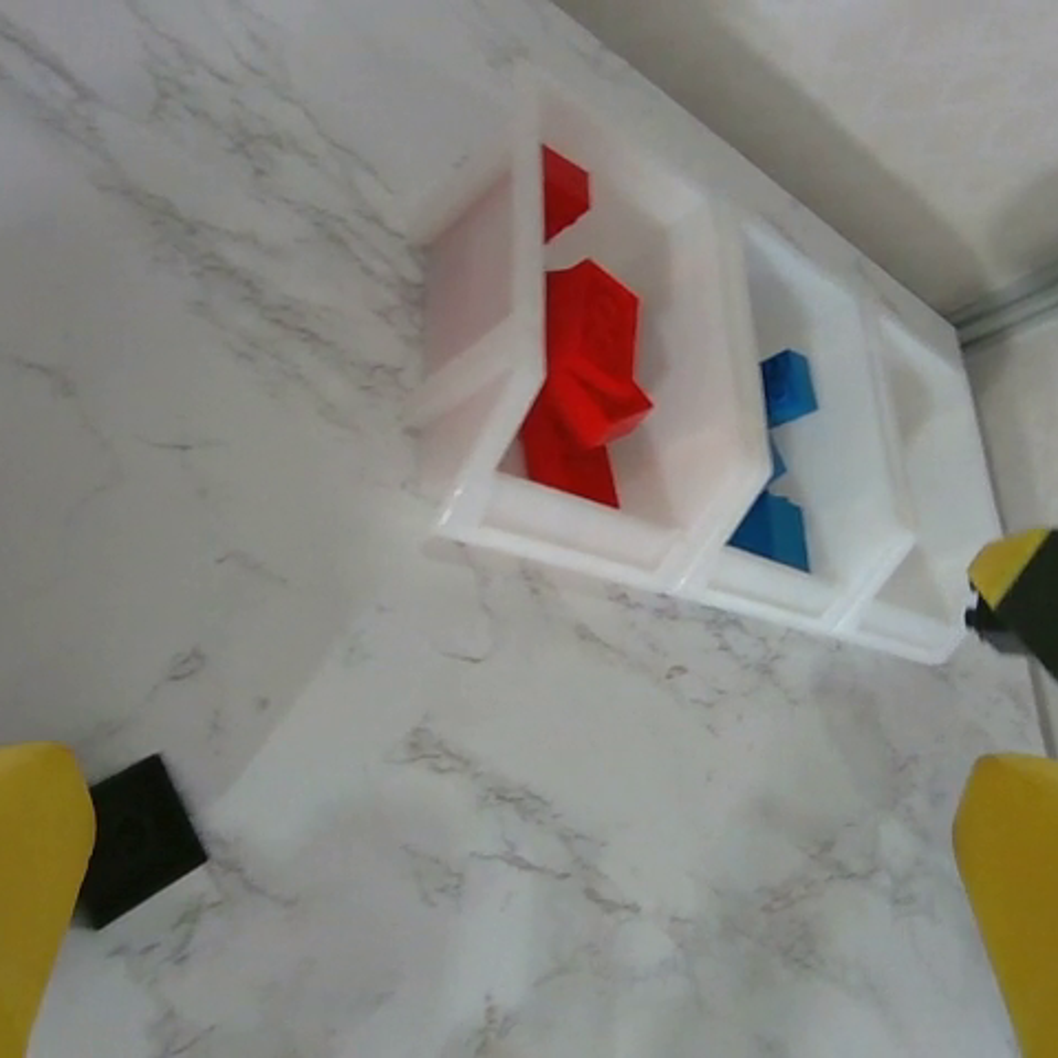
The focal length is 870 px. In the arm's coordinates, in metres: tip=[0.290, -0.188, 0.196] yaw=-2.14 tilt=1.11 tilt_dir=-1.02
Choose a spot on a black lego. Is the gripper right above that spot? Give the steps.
Black lego: at (137, 838)
Where the gripper would land: (64, 853)
Offset right in the image ~ 0.011 m
Offset up in the image ~ 0.003 m
Image right, in the arm's axes = (cos(yaw), sin(yaw)) = (cos(-2.14), sin(-2.14)) = (-0.539, -0.842)
Image up, in the arm's axes = (-sin(yaw), cos(yaw)) = (0.842, -0.539)
Move = offset right * image right + offset up * image up = 0.011 * (-0.539, -0.842) + 0.003 * (0.842, -0.539) = (-0.003, -0.011) m
New position = tip + move = (0.290, -0.188) + (-0.003, -0.011) = (0.287, -0.199) m
Distance to move = sqrt((-0.003)**2 + (-0.011)**2) = 0.011 m
Lined up (within 0.02 m)? 0.011 < 0.02, so yes
